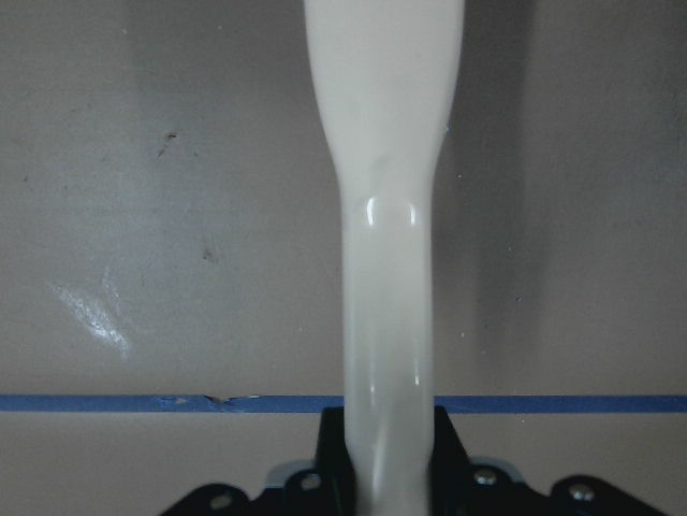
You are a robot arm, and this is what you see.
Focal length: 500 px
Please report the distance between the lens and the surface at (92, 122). Approx. 20.4 centimeters
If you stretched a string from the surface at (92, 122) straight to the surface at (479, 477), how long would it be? Approx. 19.3 centimeters
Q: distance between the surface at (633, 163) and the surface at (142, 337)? Approx. 23.1 centimeters
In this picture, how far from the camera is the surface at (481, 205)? Approx. 21.3 centimeters
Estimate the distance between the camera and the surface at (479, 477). Approx. 11.2 centimeters
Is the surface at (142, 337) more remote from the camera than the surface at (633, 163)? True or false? True
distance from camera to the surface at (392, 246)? Approx. 12.6 centimeters
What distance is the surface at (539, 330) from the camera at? Approx. 23.2 centimeters
